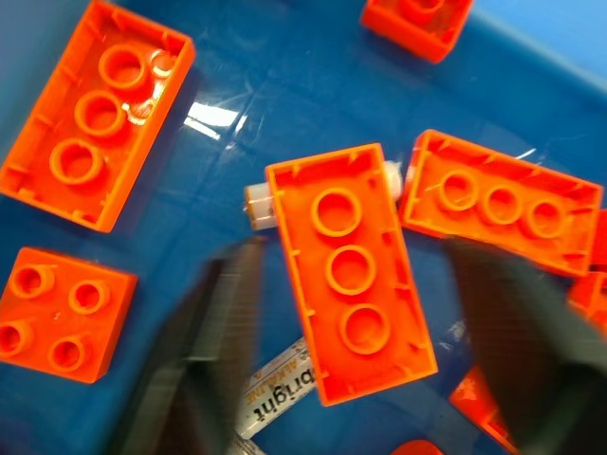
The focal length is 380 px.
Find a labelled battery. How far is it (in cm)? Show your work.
Position in the image: (275, 397)
Opposite edges: (258, 370), (288, 408)
Size in the image = √((288 − 258)² + (408 − 370)²) = 48 px
True size ≈ 1.3 cm
Depth = focal length × true size / size in the image = 380 × 1.3 / 48 = 10.3 cm
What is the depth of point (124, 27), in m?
0.11
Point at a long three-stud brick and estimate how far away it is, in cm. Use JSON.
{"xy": [353, 269], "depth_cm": 10.0}
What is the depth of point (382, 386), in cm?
9.3
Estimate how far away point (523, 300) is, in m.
0.07
